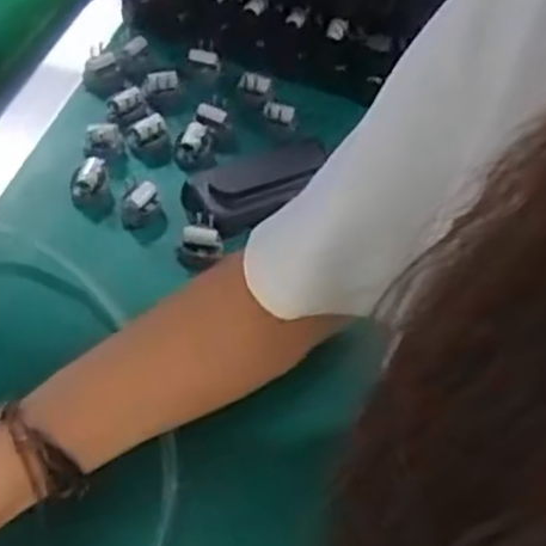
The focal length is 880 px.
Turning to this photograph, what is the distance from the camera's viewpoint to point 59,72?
72.2 centimetres

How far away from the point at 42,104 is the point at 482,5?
51.2 centimetres

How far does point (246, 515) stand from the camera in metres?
0.47

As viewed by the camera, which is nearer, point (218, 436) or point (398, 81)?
point (398, 81)

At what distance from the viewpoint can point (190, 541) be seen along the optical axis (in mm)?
453

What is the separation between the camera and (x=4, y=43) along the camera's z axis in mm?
782

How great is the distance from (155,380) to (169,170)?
0.22 metres

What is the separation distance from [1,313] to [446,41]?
1.082 feet

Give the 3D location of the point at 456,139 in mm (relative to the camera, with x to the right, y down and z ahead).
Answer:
(68, -50, 327)

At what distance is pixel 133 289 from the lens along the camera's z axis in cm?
56.0

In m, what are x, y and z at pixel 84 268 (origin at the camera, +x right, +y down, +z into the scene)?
(-0.121, -0.003, 0.559)

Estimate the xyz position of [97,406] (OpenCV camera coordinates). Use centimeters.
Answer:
(-8.4, 6.3, 42.1)

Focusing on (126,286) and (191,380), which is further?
(126,286)

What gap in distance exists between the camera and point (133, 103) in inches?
24.81

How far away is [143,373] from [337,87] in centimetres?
32.6

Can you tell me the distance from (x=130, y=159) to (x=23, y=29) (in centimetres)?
25.6

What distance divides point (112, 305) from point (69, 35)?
31.9 centimetres

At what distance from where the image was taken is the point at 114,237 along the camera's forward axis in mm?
582

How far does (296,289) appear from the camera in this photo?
0.43m

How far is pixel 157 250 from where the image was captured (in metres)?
0.58

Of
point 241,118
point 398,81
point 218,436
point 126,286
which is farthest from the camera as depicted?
point 241,118

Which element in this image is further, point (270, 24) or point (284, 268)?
point (270, 24)

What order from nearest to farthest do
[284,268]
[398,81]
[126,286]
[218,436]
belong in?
[398,81] < [284,268] < [218,436] < [126,286]
